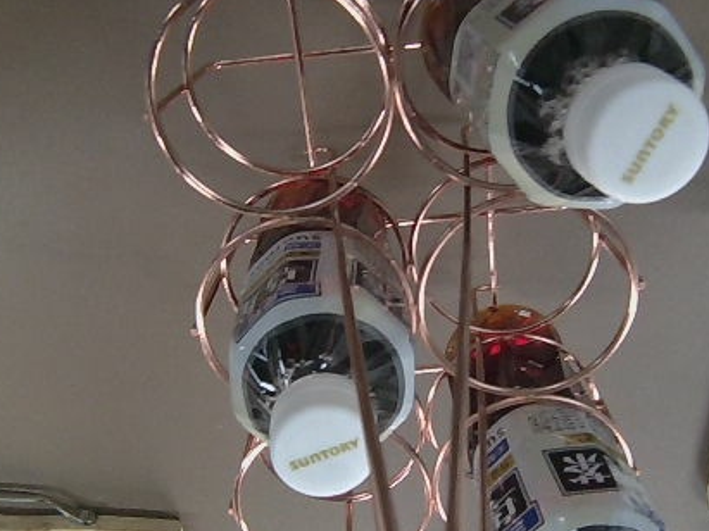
Range to the point at [178, 506]? Measure in millimeters. Use a full sentence.

In camera coordinates, the point at [178, 506] has a depth of 584 millimeters.

How far would I have to move to get from the point at [178, 506] to the point at [675, 278] in a straight line? Measure in millimeters. Use a full sentence.

The 3D distance between the point at [178, 506] and the point at [675, 278] comes to 381 millimeters.

how far the point at [28, 428] from the point at [687, 488]
Measure in millimeters. Use a full sentence.

The distance separating the point at [28, 428] and the point at [687, 488] is roughly 473 millimeters.

Tell me the distance from the viewpoint to the point at [43, 388]. Measure in millimeters. Use a full sentence.

The point at [43, 388] appears at a camera distance of 545 millimeters.

does the point at [687, 488] exceed 300 millimeters in distance from the camera
Write 1 for yes and 0 for no.

1

